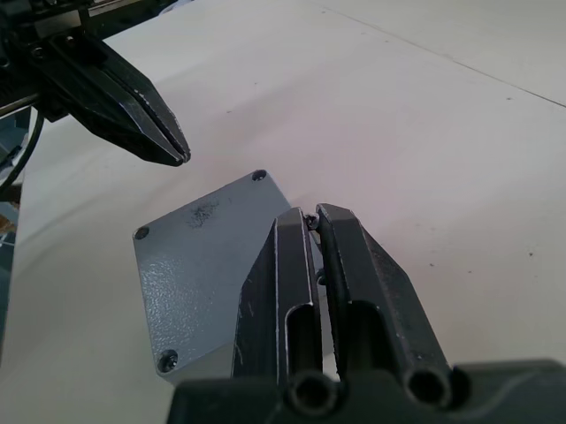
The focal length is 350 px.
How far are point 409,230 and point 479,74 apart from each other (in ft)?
0.58

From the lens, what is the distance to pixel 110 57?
0.478ft

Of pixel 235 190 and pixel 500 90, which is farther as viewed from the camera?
pixel 500 90

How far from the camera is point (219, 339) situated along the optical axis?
4.66 inches

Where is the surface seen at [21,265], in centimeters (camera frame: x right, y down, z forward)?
(-19.1, 4.1, 24.9)

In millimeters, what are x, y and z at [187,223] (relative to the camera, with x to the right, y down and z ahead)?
(-44, 7, 160)

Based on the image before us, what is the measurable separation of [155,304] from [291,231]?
8.1 cm

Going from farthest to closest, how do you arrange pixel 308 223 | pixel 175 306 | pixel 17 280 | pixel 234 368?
pixel 17 280, pixel 175 306, pixel 308 223, pixel 234 368

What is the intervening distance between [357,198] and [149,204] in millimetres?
153

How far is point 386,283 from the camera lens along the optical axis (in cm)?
6.6

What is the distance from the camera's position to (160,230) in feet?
0.53

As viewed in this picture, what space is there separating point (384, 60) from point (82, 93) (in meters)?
0.28

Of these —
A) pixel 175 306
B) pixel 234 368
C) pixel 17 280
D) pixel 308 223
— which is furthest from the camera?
pixel 17 280

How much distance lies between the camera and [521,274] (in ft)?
0.53

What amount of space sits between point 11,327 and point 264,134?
0.22 meters

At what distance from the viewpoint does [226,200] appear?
6.43 inches

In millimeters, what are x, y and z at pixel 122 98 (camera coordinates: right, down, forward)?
(-63, -44, 135)

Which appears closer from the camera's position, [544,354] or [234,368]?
[234,368]

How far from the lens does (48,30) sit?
13.7 cm

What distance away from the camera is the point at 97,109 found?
0.436 feet

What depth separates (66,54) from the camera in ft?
0.45

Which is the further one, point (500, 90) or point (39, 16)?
point (500, 90)
